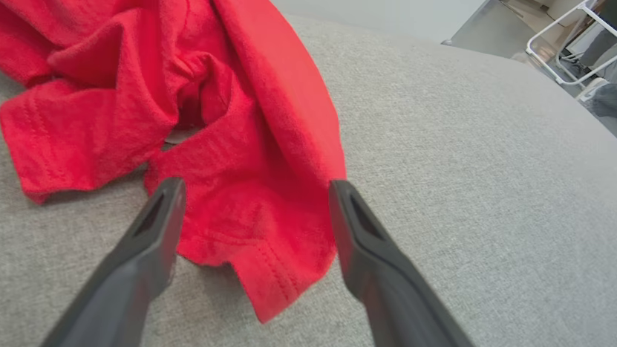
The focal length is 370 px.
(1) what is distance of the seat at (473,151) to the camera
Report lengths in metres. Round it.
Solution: 0.39m
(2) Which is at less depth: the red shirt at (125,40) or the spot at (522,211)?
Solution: the red shirt at (125,40)
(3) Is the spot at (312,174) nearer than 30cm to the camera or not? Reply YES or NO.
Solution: YES
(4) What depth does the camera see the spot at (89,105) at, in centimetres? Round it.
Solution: 15cm
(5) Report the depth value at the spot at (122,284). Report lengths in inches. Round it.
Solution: 3in
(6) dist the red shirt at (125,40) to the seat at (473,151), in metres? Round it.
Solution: 0.35m
